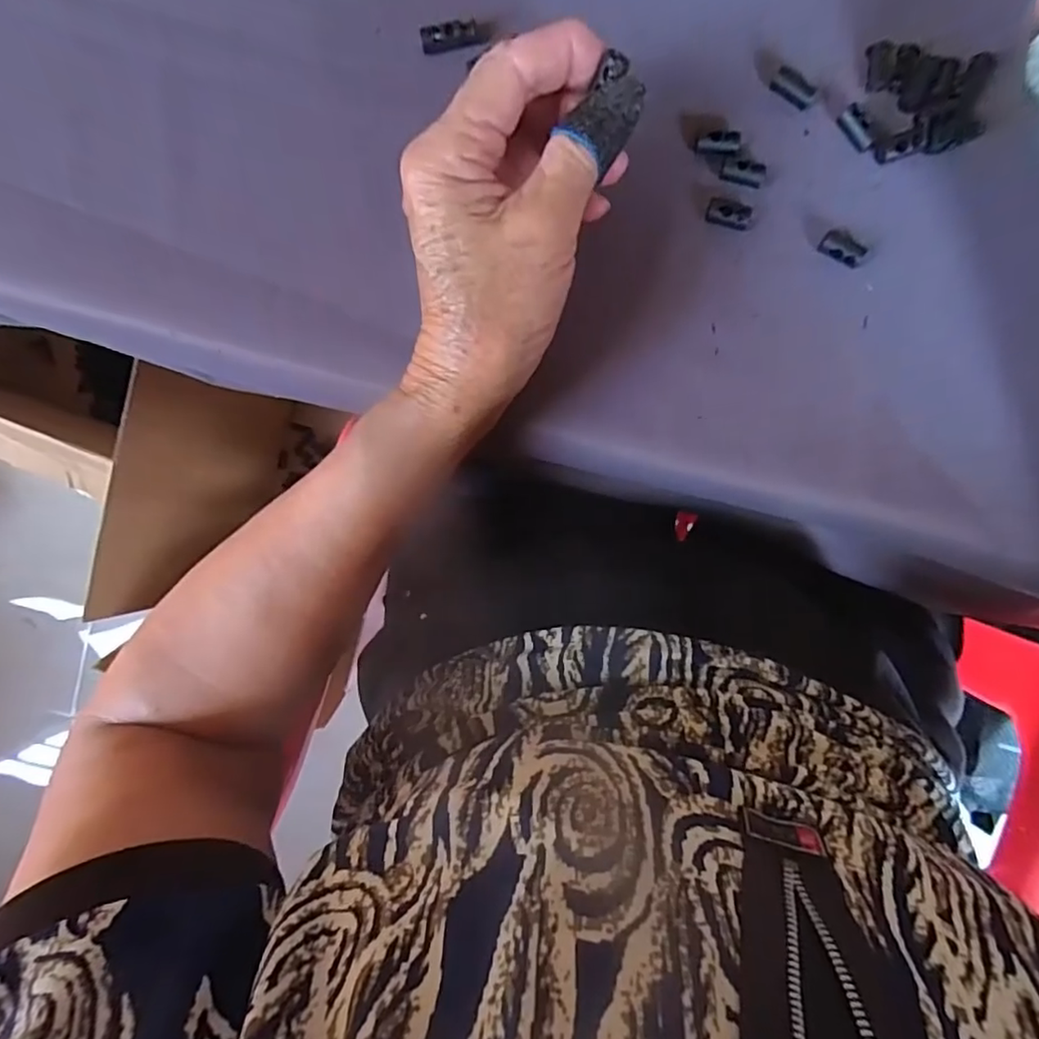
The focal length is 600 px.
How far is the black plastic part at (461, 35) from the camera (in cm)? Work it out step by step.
Edge pixels: (420, 42), (494, 29)
Real size ≈ 3.3 cm
Apparent size = √((494 − 420)² + (42 − 29)²) = 75 px
Distance from the camera = focal length × real size / apparent size = 600 × 3.3 / 75 = 26.4 cm
